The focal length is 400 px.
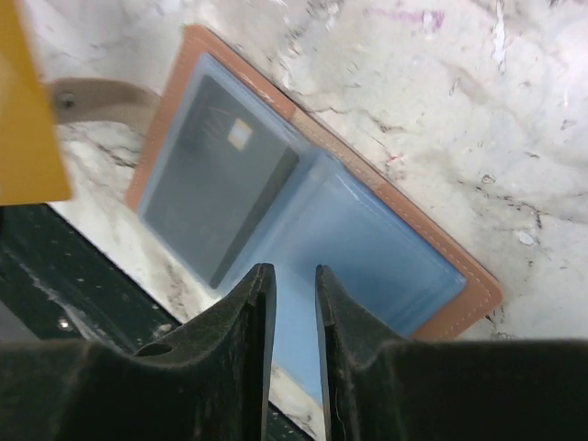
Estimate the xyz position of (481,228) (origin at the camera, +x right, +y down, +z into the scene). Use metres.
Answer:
(0.065, 0.003, 0.135)

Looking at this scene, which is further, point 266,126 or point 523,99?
point 266,126

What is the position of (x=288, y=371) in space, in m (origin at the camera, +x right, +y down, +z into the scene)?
(-0.002, 0.074, 0.195)

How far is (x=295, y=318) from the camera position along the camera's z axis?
178mm

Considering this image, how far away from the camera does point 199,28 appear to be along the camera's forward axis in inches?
6.55

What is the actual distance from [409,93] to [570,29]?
0.155 feet

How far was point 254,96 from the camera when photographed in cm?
15.5

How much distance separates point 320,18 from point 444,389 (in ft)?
0.457

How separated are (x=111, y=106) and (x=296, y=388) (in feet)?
0.539

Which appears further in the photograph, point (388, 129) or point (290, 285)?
point (290, 285)

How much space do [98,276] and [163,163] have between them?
11.4 centimetres

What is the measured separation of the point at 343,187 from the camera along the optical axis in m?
0.153

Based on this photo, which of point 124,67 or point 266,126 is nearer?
point 266,126

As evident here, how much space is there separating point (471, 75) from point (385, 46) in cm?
3.0

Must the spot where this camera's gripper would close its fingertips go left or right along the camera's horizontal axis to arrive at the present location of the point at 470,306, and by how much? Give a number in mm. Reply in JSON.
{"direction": "right", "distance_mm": 63}

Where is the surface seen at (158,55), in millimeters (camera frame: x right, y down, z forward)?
(-61, -75, 182)

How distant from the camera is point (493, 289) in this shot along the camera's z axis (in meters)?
0.137

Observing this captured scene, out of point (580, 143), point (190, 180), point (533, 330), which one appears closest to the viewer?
point (580, 143)

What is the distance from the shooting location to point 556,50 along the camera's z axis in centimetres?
11.0

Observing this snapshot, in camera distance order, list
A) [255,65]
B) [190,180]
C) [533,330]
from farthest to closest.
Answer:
[190,180] > [255,65] > [533,330]

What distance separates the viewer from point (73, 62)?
212 mm

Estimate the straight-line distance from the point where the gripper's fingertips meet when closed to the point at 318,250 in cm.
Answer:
1.8

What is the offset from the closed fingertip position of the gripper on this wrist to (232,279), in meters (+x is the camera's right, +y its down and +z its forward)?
(-0.029, 0.008, 0.040)

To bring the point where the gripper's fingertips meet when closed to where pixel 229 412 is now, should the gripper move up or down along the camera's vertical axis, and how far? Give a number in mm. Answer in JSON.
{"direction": "down", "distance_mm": 22}

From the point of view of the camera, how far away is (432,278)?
0.143 m

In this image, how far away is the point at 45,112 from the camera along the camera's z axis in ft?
0.384
